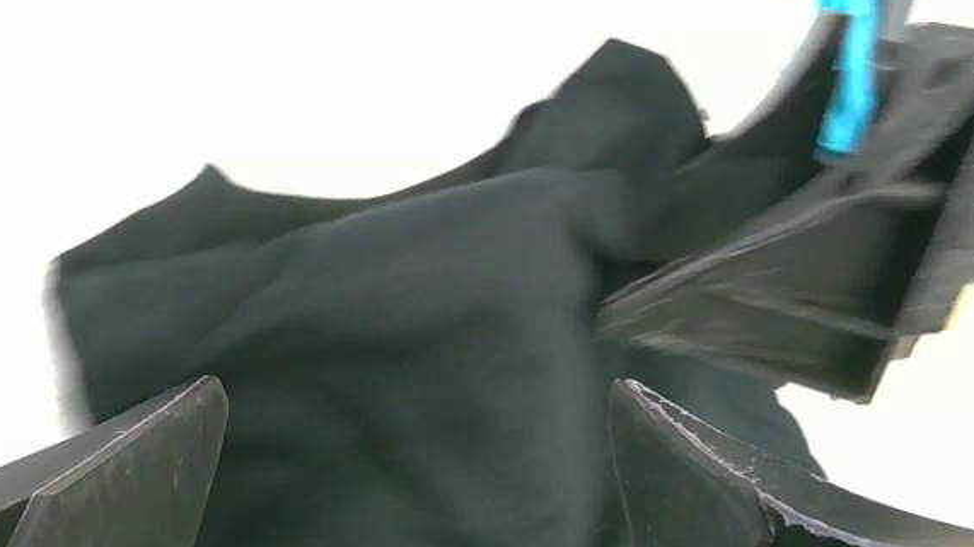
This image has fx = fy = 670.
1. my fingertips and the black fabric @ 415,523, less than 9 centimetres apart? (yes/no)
Yes
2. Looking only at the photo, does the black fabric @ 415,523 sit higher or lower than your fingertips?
Lower
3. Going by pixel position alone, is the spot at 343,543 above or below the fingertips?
Below
